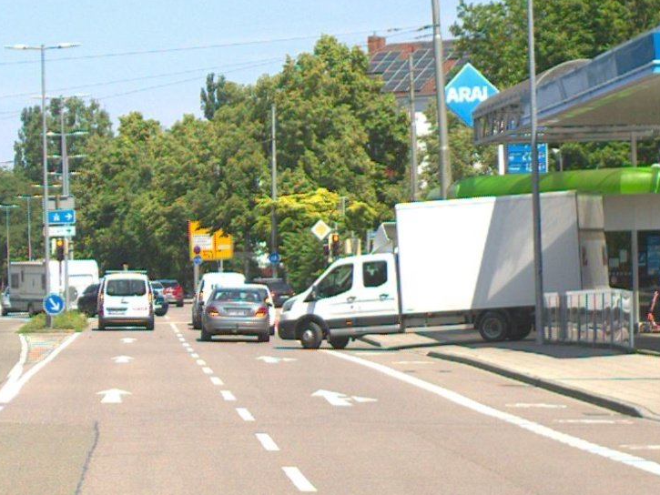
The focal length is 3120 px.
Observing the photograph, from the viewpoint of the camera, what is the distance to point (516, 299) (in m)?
72.5

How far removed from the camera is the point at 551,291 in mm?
72252

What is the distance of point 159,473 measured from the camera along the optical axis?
24.8 metres

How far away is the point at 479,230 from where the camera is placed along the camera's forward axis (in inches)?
2867

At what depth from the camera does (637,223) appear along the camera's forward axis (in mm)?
79539
